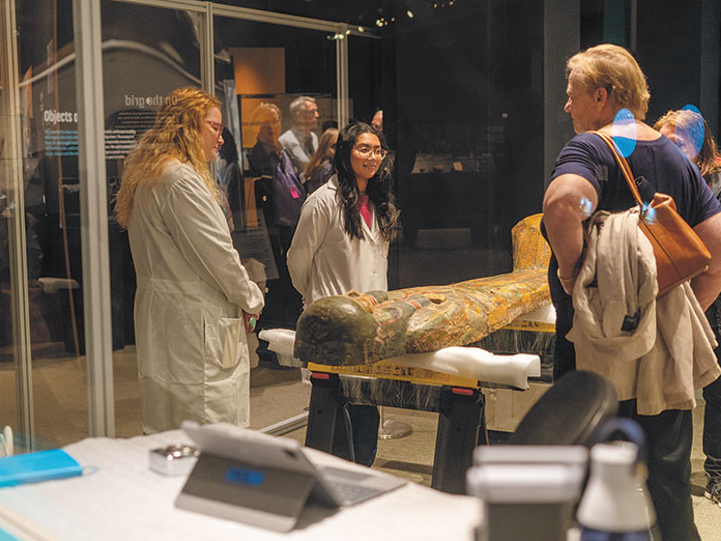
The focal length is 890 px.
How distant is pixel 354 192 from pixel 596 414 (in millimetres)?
2290

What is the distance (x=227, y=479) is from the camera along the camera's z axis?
5.43ft

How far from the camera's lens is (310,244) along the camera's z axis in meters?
3.80

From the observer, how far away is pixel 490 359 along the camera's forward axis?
264cm

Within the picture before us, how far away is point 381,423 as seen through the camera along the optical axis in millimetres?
3637

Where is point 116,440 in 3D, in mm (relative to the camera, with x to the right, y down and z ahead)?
(-614, 429, 2246)

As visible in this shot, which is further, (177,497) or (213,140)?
(213,140)

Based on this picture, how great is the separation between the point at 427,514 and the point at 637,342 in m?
0.80

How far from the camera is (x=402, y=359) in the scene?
2.74m

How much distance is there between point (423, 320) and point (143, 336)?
86 cm

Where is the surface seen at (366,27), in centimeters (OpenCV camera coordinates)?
(2, -100, 367)

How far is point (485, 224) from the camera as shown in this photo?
309cm

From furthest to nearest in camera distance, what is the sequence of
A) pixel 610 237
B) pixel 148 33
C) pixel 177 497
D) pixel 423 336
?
pixel 148 33 → pixel 423 336 → pixel 610 237 → pixel 177 497

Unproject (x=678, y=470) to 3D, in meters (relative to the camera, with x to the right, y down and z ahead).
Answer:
(0.82, 0.52, 2.32)

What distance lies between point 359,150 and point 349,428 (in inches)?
49.1

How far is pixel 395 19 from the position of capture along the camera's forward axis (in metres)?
3.31

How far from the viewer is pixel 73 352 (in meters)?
2.88

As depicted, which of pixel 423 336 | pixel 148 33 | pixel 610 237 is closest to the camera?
pixel 610 237

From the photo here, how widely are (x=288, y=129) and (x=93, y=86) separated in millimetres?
1556

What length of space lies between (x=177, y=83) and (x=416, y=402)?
1.45 m

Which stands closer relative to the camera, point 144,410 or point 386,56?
point 144,410

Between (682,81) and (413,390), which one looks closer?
(682,81)

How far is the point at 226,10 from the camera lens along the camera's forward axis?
3730 millimetres
